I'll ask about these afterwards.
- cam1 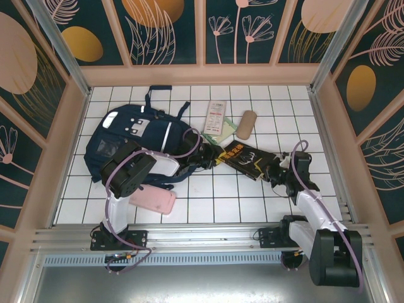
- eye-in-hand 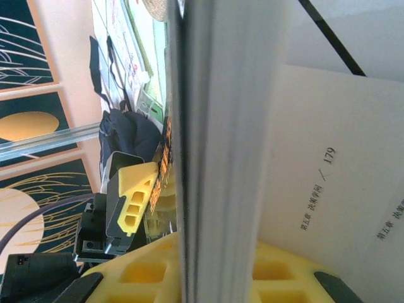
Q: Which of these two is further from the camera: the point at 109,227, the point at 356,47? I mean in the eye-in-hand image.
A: the point at 109,227
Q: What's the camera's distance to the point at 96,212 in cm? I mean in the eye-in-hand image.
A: 24.4 cm
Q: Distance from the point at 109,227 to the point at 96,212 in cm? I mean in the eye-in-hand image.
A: 4.6 cm
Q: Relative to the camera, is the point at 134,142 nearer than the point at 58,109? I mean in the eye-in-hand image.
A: yes
